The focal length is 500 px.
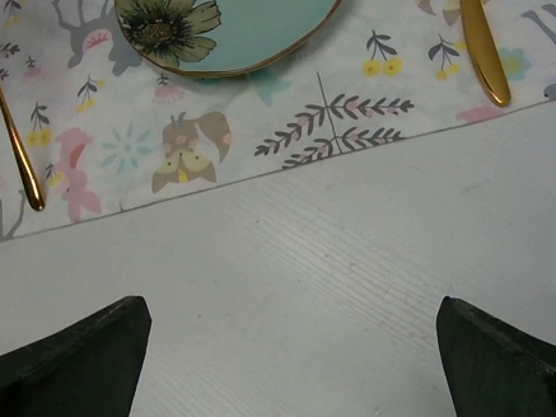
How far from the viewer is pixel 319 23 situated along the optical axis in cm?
35.6

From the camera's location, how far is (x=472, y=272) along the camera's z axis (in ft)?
0.973

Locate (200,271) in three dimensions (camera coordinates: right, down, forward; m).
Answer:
(-0.053, 0.043, 0.342)

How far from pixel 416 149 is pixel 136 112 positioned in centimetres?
21.3

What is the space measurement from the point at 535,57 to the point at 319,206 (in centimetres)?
17.2

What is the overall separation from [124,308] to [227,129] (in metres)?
0.254

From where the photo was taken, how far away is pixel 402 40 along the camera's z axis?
0.358 metres

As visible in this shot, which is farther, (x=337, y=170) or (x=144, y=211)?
(x=144, y=211)

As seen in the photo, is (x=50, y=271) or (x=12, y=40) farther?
(x=12, y=40)

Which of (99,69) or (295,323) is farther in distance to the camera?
(99,69)

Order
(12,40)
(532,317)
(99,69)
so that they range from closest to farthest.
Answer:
(532,317)
(99,69)
(12,40)

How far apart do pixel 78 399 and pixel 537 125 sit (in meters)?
0.311

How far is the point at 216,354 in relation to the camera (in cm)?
32.0

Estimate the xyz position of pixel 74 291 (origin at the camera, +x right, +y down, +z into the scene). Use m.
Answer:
(-0.147, 0.060, 0.362)

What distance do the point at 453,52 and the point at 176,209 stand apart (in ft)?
0.726

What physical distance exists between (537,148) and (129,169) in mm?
283

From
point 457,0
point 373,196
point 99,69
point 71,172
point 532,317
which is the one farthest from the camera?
point 99,69

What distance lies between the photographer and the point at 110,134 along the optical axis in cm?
39.4

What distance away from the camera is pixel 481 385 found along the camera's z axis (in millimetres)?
110

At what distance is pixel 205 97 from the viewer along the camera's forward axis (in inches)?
15.15

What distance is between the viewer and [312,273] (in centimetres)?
32.2

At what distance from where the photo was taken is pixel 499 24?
0.343 metres

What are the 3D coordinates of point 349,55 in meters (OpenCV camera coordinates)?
(0.051, -0.109, 0.364)
